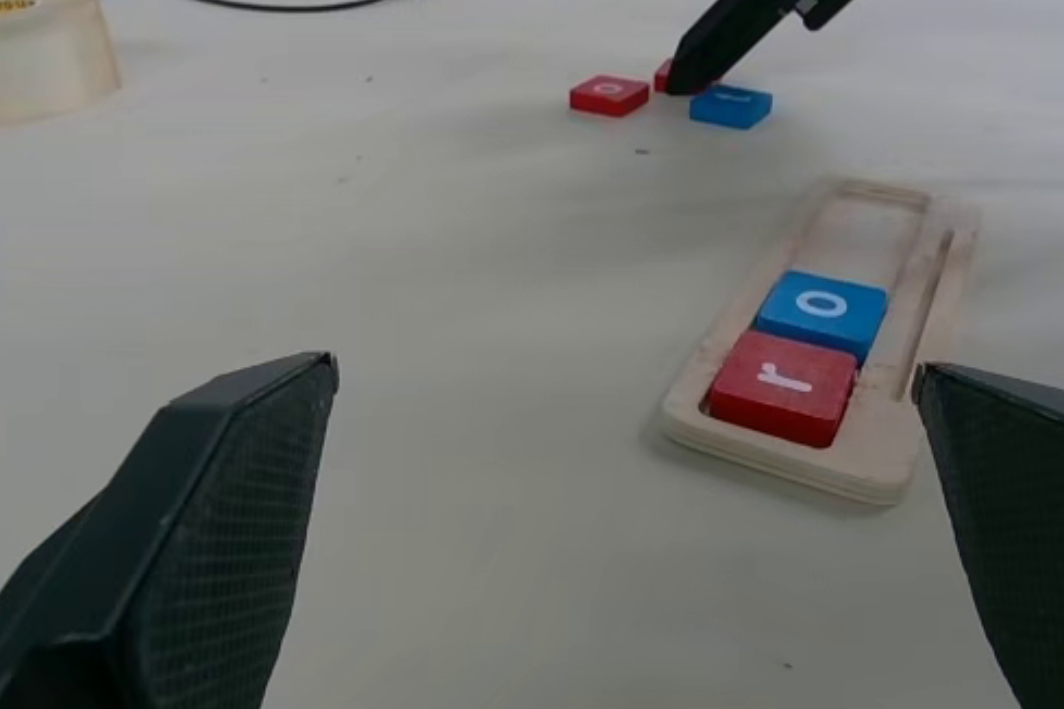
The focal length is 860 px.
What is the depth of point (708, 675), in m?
0.177
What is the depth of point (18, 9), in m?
0.464
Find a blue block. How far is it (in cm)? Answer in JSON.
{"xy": [832, 314], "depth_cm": 27.0}
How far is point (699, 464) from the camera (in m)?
0.231
